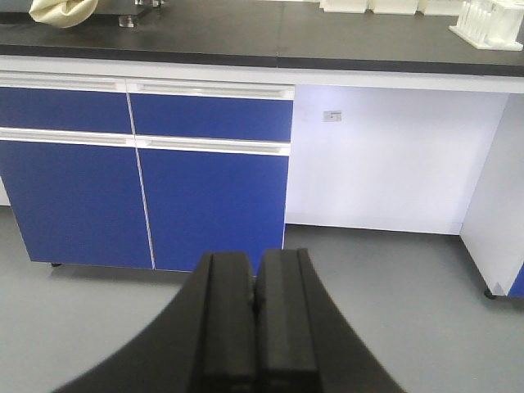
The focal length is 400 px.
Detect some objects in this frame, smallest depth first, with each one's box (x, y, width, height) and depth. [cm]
white container: [449, 0, 75, 51]; 92.2 cm
blue cabinet: [131, 94, 161, 48]; 96.5 cm
blue cabinet: [0, 87, 132, 46]; 99.4 cm
blue cabinet: [140, 149, 148, 122]; 109.7 cm
blue cabinet: [0, 141, 151, 128]; 114.0 cm

